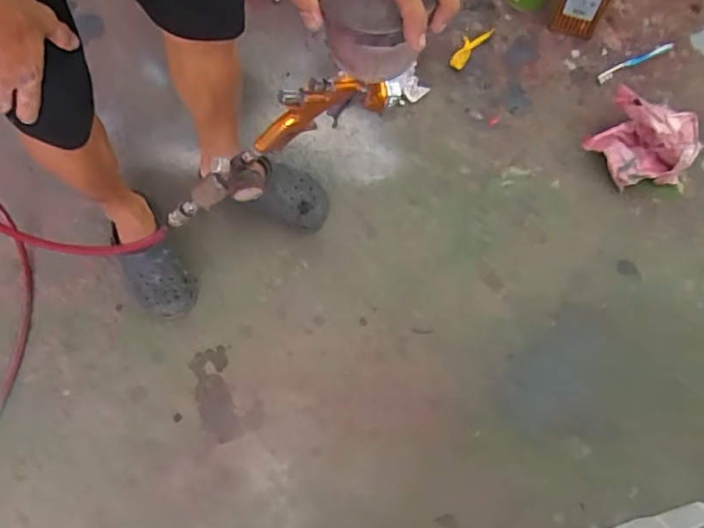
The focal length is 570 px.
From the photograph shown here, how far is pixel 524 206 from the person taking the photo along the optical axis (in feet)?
3.850

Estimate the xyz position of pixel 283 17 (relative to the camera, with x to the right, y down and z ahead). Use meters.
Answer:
(-0.163, -0.585, 1.354)

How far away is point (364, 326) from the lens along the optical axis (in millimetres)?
1110

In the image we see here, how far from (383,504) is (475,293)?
1.375 ft

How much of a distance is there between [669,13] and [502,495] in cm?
119.1

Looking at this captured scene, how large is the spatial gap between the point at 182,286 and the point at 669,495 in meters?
0.946

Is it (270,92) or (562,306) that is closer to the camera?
(562,306)

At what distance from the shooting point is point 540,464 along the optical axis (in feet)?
3.340

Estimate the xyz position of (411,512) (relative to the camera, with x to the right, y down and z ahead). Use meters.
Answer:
(0.105, 0.437, 1.018)

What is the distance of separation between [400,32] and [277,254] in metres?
0.757

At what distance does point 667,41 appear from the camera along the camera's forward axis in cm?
132.7

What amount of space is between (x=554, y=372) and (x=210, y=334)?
652 mm

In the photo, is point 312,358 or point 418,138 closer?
point 312,358

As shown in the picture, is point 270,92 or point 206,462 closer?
point 206,462

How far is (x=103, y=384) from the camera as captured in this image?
1.101m

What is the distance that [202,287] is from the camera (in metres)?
1.146

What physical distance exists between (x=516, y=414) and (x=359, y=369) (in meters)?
0.299

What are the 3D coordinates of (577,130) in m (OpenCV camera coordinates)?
(0.503, -0.297, 1.251)

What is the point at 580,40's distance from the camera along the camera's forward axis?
131.7 cm

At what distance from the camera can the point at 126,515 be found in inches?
40.55

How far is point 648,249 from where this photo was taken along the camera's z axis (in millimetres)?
1139
